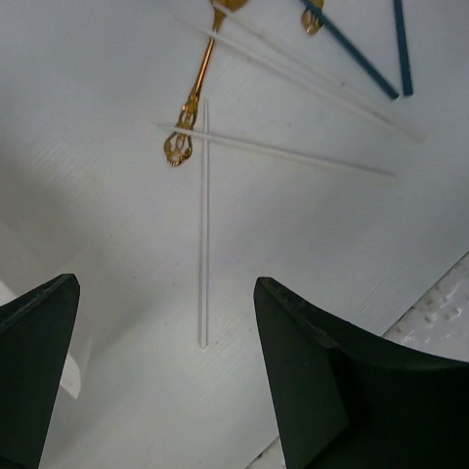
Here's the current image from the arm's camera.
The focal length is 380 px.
Query: tool tip to the gold fork at (178, 151), distance please
Result: 225mm
